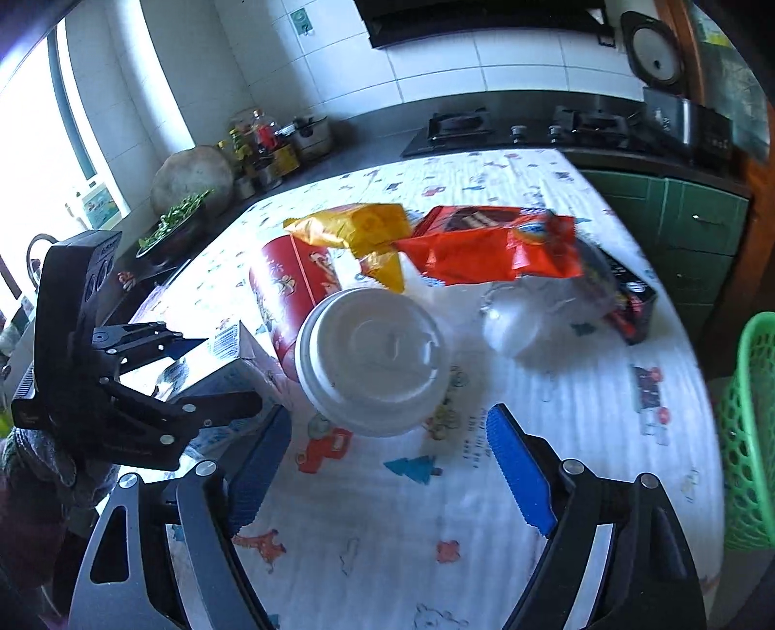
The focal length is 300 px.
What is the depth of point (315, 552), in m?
0.129
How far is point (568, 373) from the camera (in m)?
0.162
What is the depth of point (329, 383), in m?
0.145
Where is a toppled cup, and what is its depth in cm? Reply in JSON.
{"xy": [338, 339], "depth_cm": 15.7}
